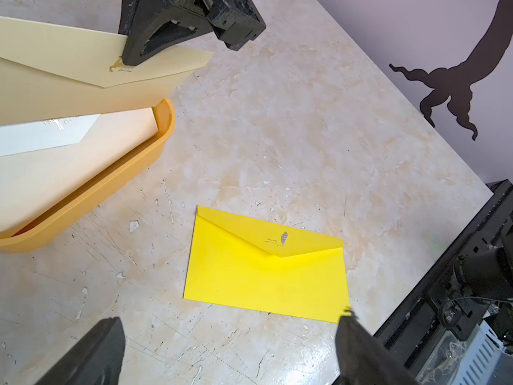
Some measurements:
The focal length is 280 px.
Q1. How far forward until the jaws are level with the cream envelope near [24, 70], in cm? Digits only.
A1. 12.6

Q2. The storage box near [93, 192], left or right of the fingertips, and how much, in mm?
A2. left by 129

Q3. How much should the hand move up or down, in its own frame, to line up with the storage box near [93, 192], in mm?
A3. down by 51

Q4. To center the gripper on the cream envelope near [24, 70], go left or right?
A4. left

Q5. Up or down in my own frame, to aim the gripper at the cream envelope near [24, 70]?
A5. up

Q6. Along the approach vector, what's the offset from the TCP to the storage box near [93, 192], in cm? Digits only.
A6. 17.9

